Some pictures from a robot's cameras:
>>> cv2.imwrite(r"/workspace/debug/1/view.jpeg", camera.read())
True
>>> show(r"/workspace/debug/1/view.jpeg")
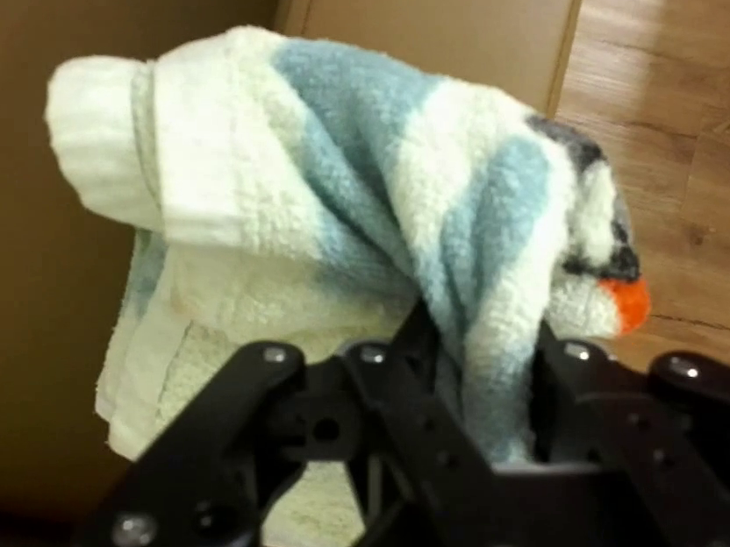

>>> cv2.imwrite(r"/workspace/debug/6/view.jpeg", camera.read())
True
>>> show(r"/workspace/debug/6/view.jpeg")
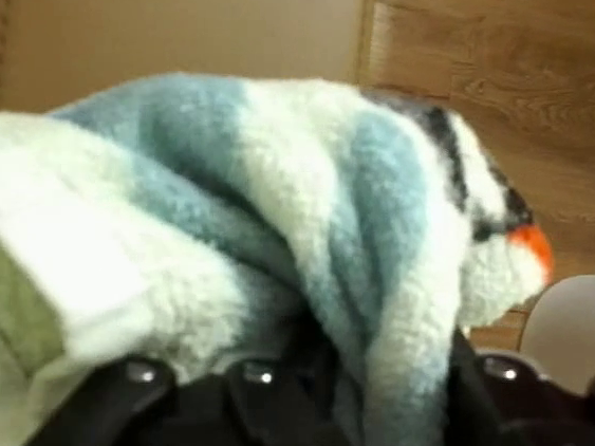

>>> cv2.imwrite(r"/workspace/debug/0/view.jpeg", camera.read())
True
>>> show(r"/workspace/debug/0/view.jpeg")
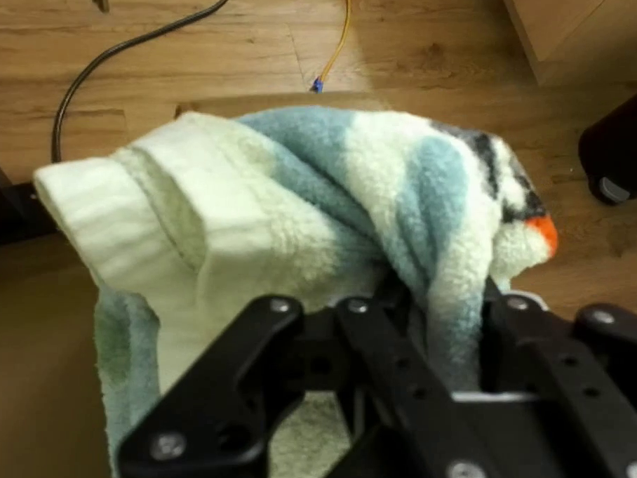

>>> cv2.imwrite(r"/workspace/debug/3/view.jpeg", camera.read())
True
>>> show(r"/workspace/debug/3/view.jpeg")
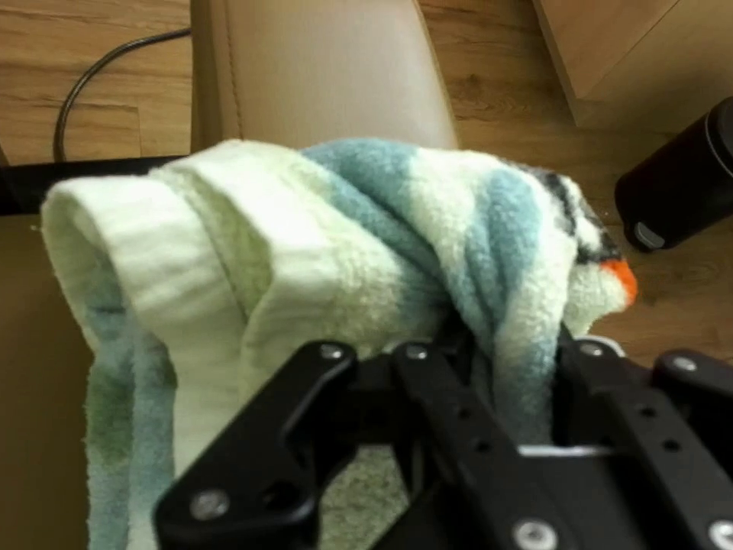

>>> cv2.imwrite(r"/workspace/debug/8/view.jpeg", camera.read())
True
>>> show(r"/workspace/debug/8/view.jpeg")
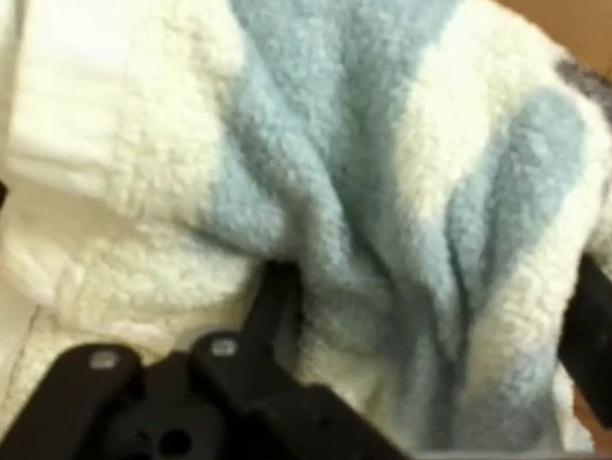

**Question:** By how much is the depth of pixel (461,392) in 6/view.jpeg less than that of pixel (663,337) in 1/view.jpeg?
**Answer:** 83.6 centimetres

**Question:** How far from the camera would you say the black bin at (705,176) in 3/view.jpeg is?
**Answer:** around 105.3 centimetres

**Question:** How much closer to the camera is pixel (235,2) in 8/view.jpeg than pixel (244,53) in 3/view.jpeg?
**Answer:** 7.5 centimetres

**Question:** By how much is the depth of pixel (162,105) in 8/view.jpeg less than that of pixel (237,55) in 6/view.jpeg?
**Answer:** 5.3 centimetres

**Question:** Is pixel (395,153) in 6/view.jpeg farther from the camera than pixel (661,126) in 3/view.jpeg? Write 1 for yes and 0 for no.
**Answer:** 0

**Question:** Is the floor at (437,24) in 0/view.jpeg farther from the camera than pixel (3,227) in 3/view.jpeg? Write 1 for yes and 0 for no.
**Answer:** 1

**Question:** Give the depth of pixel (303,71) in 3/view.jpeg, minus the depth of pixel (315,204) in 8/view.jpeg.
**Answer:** 7.5 centimetres

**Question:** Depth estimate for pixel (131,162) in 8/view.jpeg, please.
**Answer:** around 14.4 centimetres

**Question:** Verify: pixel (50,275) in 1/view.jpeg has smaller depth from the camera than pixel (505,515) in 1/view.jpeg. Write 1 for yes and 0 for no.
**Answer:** 0

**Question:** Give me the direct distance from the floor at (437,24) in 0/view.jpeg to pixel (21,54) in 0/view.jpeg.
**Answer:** around 86.6 centimetres

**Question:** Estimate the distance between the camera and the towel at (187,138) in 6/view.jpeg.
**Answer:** around 14.7 centimetres

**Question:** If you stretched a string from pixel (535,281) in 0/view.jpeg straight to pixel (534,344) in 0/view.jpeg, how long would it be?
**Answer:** around 101.6 centimetres

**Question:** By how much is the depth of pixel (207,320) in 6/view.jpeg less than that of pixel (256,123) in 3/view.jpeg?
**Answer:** 6.7 centimetres

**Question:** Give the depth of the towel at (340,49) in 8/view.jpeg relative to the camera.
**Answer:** around 14.3 centimetres

